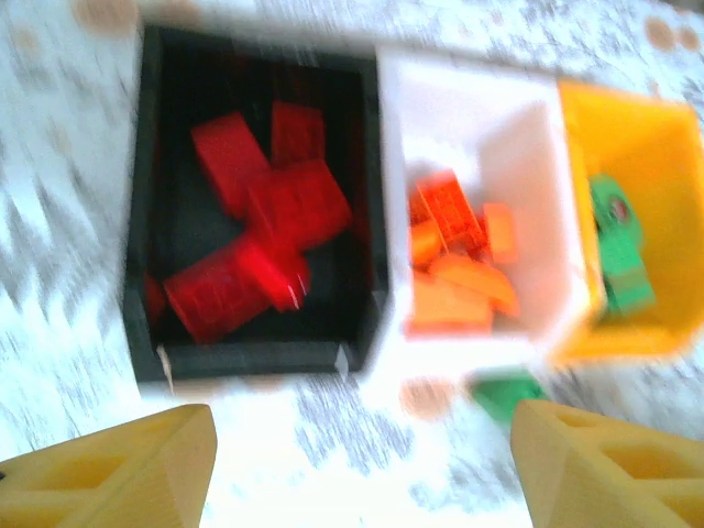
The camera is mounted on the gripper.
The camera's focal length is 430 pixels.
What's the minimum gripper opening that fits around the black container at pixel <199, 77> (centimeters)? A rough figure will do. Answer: Around 12 cm across.
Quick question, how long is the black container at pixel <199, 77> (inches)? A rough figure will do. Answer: around 7 in
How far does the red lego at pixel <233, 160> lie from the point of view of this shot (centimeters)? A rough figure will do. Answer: Roughly 25 cm.
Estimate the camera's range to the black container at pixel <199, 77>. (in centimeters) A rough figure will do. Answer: The camera is 24 cm from the black container at pixel <199, 77>.
